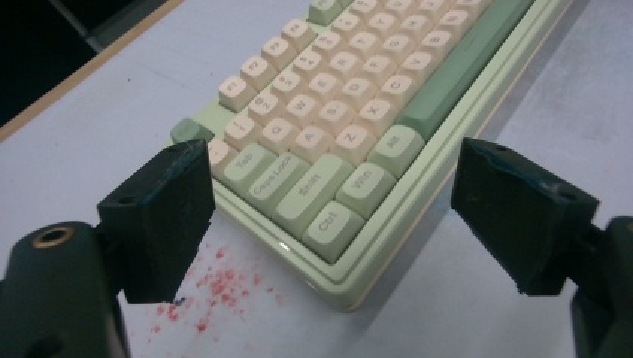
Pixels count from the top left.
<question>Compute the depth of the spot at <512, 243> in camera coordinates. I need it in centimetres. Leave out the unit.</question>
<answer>8.0</answer>
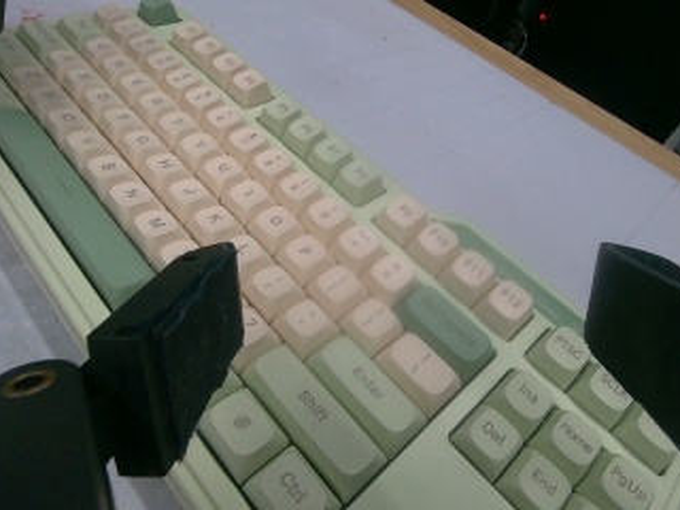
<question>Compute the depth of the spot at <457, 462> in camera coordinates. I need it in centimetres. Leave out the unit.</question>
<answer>14.1</answer>
